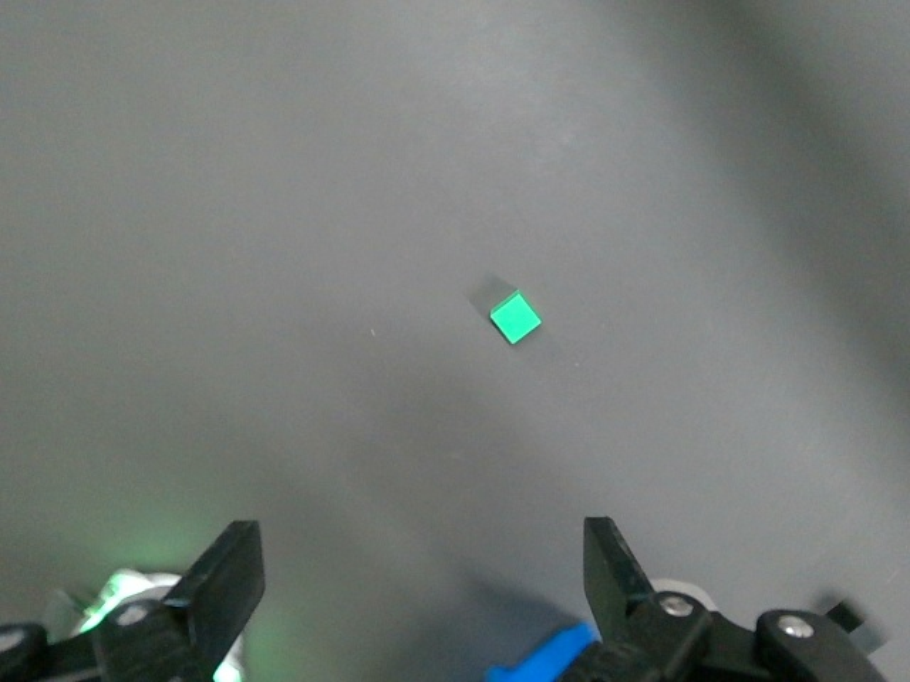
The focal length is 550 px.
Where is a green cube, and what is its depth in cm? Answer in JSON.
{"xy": [514, 316], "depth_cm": 54.3}
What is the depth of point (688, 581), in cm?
61.2
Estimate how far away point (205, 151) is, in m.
0.55
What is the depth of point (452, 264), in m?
0.55
